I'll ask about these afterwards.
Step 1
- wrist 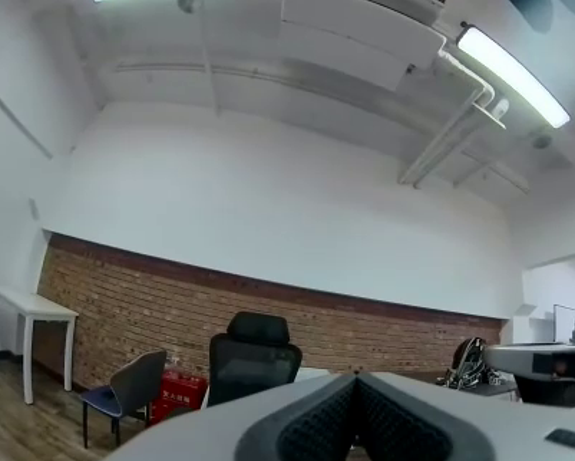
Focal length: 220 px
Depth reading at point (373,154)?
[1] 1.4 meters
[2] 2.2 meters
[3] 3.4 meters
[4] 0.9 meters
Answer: [2] 2.2 meters
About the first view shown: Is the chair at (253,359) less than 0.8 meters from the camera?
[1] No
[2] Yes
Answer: [1] No
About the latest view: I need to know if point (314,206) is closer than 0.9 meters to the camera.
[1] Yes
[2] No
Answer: [2] No
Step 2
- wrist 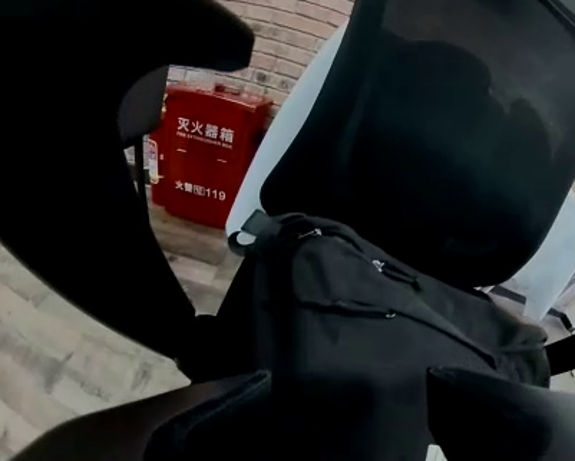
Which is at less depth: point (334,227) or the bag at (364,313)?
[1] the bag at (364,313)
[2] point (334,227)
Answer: [1] the bag at (364,313)
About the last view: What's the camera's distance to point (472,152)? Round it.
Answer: 0.2 meters
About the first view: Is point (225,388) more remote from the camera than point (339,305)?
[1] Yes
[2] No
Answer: [2] No
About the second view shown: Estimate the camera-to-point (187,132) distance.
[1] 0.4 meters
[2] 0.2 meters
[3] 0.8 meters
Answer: [3] 0.8 meters
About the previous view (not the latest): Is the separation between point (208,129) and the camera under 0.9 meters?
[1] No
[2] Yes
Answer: [1] No
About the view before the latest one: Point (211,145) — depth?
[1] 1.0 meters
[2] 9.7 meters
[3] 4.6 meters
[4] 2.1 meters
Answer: [4] 2.1 meters
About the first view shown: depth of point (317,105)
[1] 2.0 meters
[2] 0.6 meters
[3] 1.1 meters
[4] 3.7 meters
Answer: [1] 2.0 meters
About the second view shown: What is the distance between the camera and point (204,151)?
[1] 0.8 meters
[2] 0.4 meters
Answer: [1] 0.8 meters
